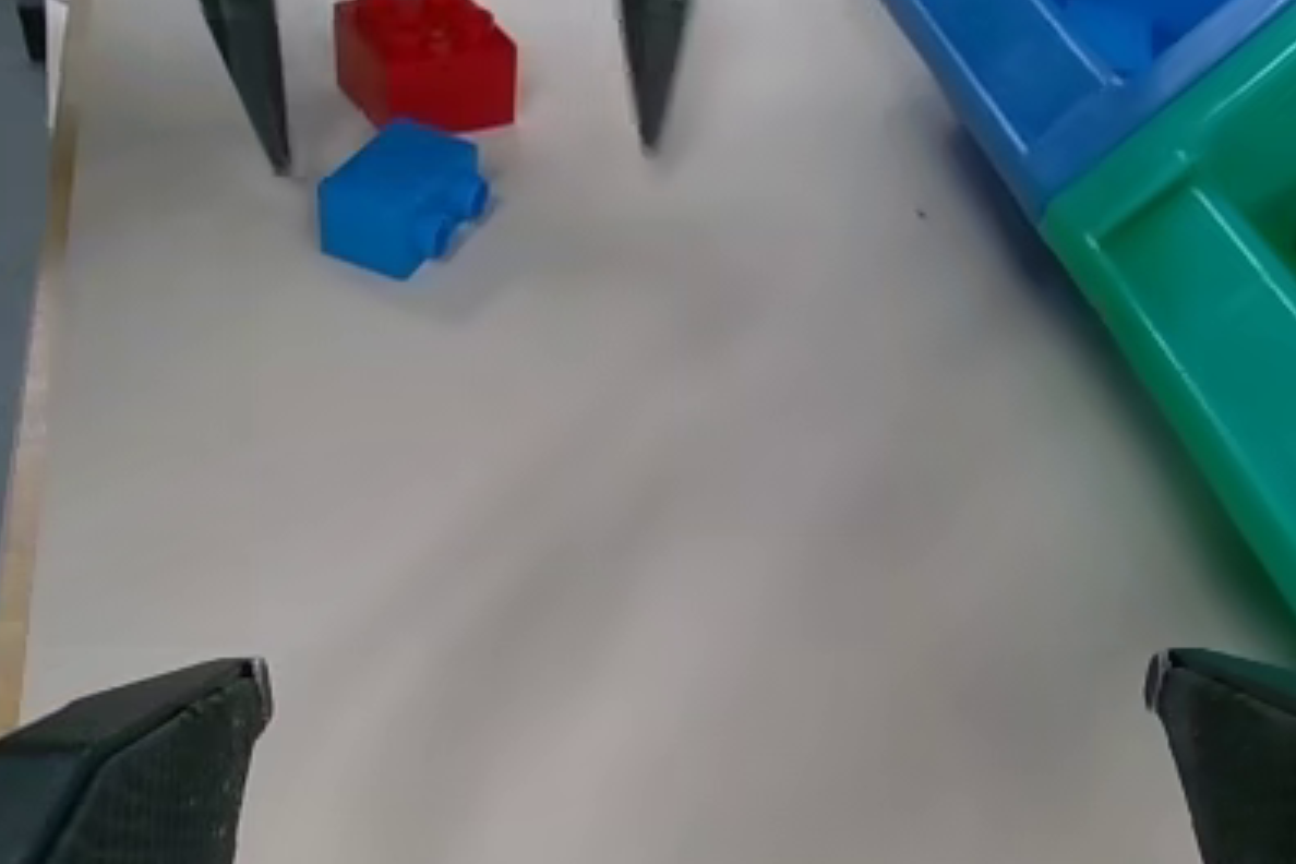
Were the photo printed and hung upside down on a wall, which of the blue block at <394, 204> or the red block at <423, 54> would be seen nearer the floor? Answer: the red block
Suppose someone pokes the blue block at <394, 204> so it slides right in the picture; does it go toward the centre or away from the centre of the frame? Answer: toward the centre
Is there more horizontal room between the red block at <423, 54> and the left edge of the photo than between it and the right edge? Answer: no
